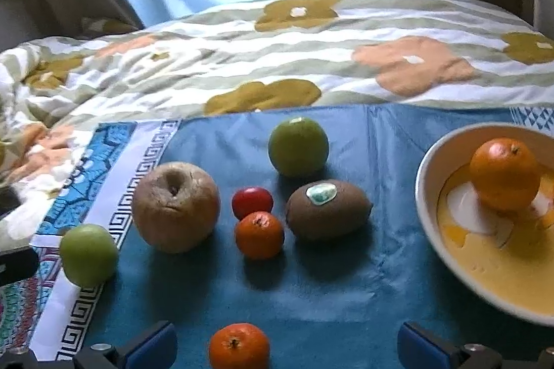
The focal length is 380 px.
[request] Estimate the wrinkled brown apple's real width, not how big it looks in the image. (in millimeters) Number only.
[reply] 68
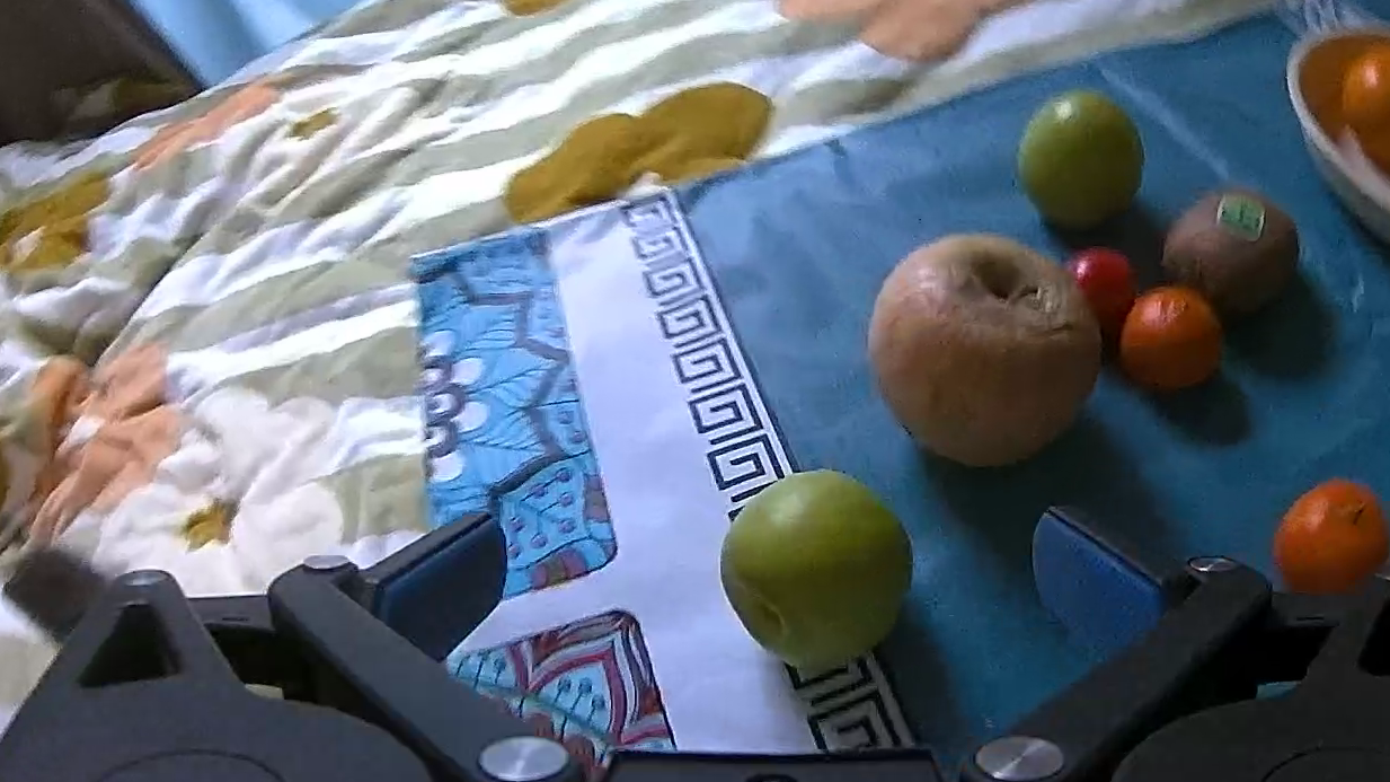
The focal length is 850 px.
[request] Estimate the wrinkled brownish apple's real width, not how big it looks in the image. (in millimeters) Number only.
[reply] 68
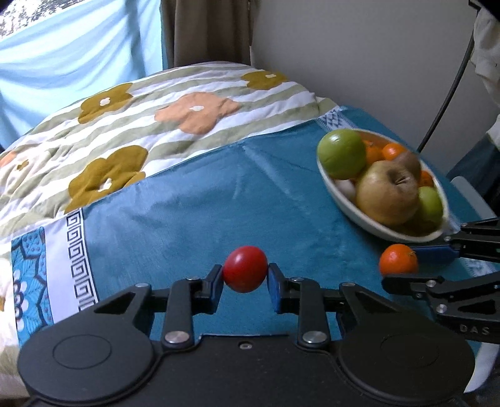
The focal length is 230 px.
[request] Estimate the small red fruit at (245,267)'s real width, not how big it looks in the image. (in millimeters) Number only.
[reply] 27
